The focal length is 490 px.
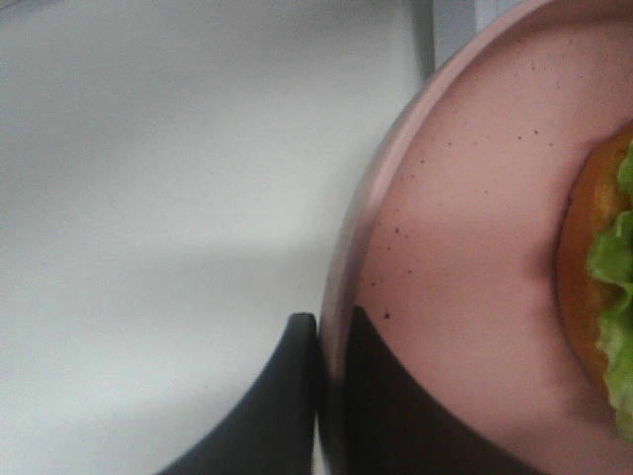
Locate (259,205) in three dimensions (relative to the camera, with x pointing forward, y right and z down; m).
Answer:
(0.193, -0.023, -0.005)

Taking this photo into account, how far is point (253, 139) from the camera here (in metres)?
0.19

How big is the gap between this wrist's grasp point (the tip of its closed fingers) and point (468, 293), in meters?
0.05

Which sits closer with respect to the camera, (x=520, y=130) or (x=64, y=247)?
(x=520, y=130)

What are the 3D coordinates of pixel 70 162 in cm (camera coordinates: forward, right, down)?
(17.5, -8.6, -2.0)

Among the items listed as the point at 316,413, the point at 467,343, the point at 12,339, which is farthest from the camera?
the point at 12,339

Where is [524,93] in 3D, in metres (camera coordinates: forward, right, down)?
(0.144, 0.060, -0.036)

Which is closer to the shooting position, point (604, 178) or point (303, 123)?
point (604, 178)

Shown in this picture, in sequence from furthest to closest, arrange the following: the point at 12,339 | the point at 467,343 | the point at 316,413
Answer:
the point at 12,339 → the point at 467,343 → the point at 316,413

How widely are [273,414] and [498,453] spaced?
32mm

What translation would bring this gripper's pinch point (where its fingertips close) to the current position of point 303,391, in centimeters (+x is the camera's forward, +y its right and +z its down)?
(-3.6, -0.3, -0.2)

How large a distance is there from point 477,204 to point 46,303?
14.8 centimetres

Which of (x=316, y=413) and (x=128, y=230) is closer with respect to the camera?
(x=316, y=413)

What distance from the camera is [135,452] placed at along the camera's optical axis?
0.609 feet

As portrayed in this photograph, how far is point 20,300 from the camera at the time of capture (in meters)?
0.17

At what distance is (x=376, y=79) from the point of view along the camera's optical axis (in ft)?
0.67

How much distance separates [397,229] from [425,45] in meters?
0.11

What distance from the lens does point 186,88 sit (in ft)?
0.60

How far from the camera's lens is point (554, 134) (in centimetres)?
15.0

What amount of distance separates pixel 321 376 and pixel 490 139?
8.4cm

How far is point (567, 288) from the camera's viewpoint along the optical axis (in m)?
0.15

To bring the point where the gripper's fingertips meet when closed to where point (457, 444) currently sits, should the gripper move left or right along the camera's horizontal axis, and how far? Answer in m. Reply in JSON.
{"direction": "right", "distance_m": 0.018}

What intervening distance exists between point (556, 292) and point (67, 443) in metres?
0.17

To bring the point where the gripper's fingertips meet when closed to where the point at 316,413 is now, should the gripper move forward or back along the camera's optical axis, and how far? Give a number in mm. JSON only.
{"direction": "back", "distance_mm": 19}

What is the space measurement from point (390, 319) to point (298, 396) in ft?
0.18

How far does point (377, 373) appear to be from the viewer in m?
0.09

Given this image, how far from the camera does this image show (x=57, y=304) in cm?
17.6
